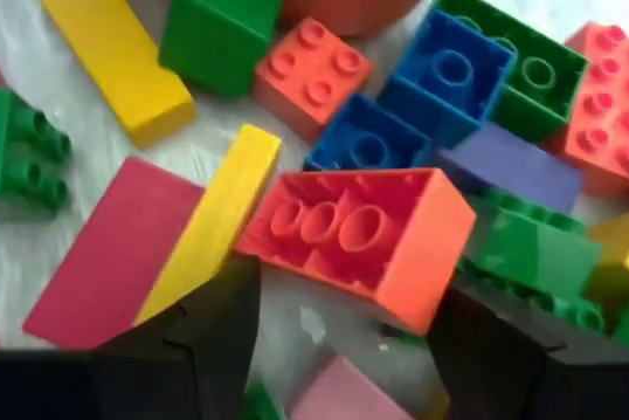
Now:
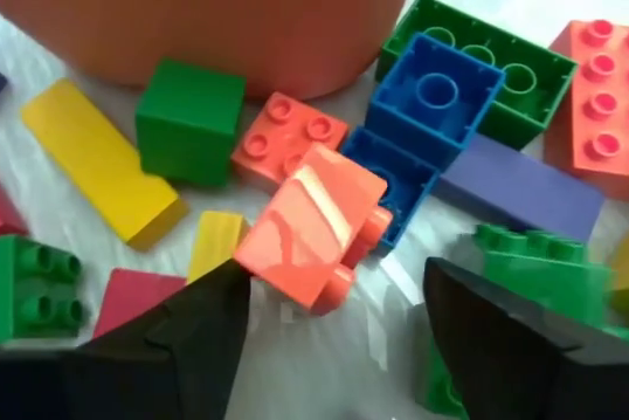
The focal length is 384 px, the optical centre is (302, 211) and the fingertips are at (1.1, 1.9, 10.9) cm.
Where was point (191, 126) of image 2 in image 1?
[227, 20]
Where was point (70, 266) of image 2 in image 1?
[62, 144]
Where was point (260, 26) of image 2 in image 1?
out of view
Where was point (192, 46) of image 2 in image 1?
out of view
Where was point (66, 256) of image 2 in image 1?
[57, 133]
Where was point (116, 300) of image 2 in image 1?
[121, 193]
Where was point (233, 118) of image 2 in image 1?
[269, 26]
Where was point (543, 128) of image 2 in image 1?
[562, 120]
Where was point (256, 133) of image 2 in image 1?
[285, 51]
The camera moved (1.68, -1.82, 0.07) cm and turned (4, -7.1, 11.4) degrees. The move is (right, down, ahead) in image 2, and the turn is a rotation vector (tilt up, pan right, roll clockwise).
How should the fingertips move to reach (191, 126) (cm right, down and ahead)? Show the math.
Match in image 1: (227, 20)
Lens distortion: small
Corrected for the turn = (227, 20) rotated by (-4, 7.1, -11.4) degrees = (245, 69)
Disparity in y = 69 - 126 = -57 px
Pixels from centre = 69 - 211 = -142 px
Depth = (focal length * move down - pixels from centre * move ahead) / disparity = (384 * (-1.82) - (-142) * 0.07) / (-57) = (-698.88 - (-9.94)) / (-57) = -688.94 / (-57) = 12.1 cm
Right of the camera = (x - centre x) * depth / focal length = (191 - 302) * 12.1 / 384 = -3.5 cm
Down from the camera = (y - centre y) * depth / focal length = (126 - 211) * 12.1 / 384 = -2.7 cm
From the fingertips = (right, down, depth) - fingertips = (-3.5, -2.7, 12.1) - (1.1, 1.9, 10.9) = (-4.6, -4.6, 1.2) cm
Between the fingers? no
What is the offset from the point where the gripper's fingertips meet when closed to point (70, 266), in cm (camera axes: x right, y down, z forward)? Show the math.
Match in image 1: (62, 144)
Lens distortion: small
Corrected for the turn = (62, 144) rotated by (-4, 7.1, -11.4) degrees = (119, 215)
Disparity in y = 215 - 266 = -51 px
Pixels from centre = 215 - 211 = 4 px
Depth = (focal length * move down - pixels from centre * move ahead) / disparity = (384 * (-1.82) - 4 * 0.07) / (-51) = (-698.88 - 0.28) / (-51) = -699.16 / (-51) = 13.7 cm
Right of the camera = (x - centre x) * depth / focal length = (70 - 302) * 13.7 / 384 = -8.3 cm
Down from the camera = (y - centre y) * depth / focal length = (266 - 211) * 13.7 / 384 = 2.0 cm
From the fingertips = (right, down, depth) - fingertips = (-8.3, 2.0, 13.7) - (1.1, 1.9, 10.9) = (-9.4, 0.1, 2.8) cm
Between the fingers? no
